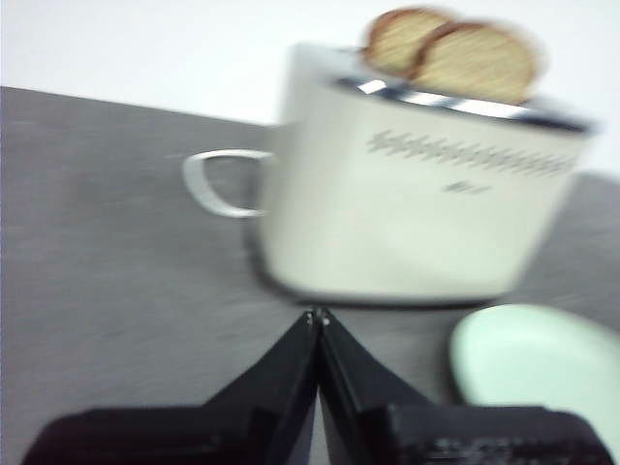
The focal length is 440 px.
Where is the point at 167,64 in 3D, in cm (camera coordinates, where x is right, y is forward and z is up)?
(-23.6, 69.6, 26.6)

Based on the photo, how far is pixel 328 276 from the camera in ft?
1.11

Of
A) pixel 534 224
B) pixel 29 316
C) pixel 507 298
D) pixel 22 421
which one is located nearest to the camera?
pixel 22 421

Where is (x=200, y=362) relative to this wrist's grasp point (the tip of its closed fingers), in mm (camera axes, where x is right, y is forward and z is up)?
(-77, 156, -58)

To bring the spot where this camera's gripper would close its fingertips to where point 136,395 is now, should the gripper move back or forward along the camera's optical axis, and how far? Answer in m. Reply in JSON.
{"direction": "forward", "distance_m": 0.124}

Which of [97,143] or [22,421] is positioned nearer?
[22,421]

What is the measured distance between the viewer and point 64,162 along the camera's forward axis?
0.49 meters

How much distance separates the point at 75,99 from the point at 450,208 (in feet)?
2.04

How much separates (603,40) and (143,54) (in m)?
0.85

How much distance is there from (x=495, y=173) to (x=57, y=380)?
31.2 centimetres

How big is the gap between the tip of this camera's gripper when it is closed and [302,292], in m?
0.21

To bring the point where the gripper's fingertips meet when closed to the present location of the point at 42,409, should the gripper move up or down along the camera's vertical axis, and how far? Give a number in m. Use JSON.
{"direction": "down", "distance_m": 0.068}

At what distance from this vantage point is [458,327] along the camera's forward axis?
1.160 feet

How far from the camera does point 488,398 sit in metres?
0.30

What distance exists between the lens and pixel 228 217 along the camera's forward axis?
46.4cm

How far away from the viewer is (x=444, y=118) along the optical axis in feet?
0.93

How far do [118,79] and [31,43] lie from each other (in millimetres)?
120

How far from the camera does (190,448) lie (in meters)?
0.05

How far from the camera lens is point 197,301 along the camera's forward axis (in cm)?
33.9

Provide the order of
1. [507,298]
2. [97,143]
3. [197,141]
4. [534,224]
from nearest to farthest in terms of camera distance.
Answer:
[534,224]
[507,298]
[97,143]
[197,141]

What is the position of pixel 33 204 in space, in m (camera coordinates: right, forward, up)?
(-0.259, 0.404, 0.026)

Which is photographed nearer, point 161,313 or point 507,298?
point 161,313

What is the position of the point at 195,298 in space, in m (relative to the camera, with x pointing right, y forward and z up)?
(-0.095, 0.341, -0.051)

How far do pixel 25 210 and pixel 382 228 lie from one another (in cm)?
31.5

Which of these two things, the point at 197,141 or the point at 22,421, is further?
the point at 197,141

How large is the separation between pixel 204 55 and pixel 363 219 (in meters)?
0.52

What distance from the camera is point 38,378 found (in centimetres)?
25.2
